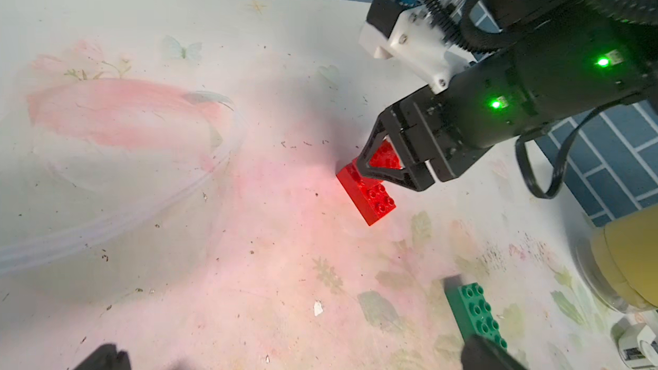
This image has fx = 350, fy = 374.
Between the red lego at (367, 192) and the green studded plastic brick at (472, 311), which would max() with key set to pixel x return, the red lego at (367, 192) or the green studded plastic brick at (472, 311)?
the green studded plastic brick
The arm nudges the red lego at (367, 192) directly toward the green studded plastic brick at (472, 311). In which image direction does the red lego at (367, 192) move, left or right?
right
